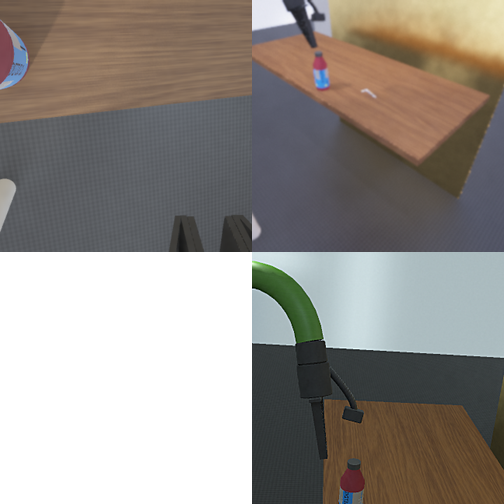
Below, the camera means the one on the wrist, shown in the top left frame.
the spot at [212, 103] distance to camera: 1.3 meters
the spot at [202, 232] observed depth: 1.4 meters
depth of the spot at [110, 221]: 1.3 meters
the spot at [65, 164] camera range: 1.2 meters
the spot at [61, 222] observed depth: 1.2 meters
